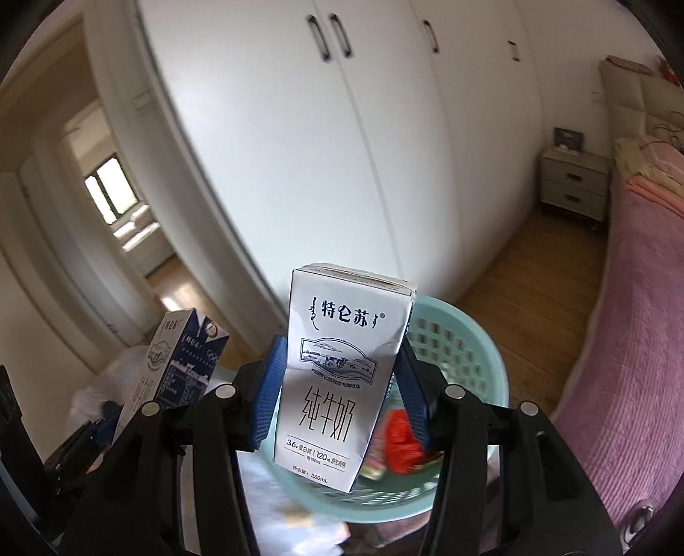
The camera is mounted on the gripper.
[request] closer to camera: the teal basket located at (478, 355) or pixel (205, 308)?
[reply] The teal basket located at (478, 355)
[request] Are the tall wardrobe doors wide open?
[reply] No, the wardrobe doors are closed.
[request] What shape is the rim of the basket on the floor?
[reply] Round
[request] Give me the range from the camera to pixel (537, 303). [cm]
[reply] 93.9 cm
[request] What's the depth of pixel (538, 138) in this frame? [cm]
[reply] 122.2 cm
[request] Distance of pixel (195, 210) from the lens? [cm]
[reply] 87.2 cm
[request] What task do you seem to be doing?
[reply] You seem to be moving a milk carton that you are holding over a basket.
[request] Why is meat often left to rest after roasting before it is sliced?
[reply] Resting lets the juices settle back into the meat so fewer run out when it is cut.
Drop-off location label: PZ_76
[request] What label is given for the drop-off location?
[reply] The drop-off location is labelled PZ_76.
